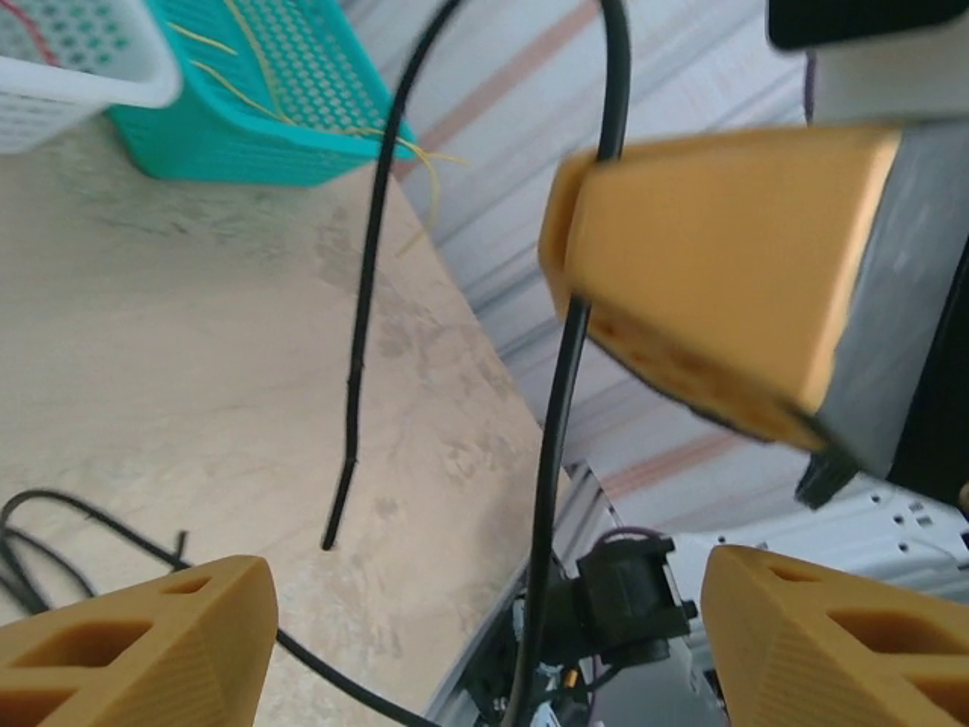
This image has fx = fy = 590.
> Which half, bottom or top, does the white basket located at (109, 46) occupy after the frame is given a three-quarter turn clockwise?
Bottom.
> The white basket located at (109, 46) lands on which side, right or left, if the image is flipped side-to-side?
Right.
